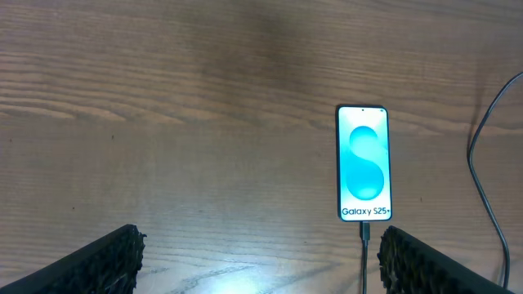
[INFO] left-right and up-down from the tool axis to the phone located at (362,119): right by 13.8 cm and down by 5.5 cm
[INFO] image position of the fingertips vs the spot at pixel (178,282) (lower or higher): higher
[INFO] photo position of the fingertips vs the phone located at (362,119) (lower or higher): lower
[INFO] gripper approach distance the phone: 27.8 cm
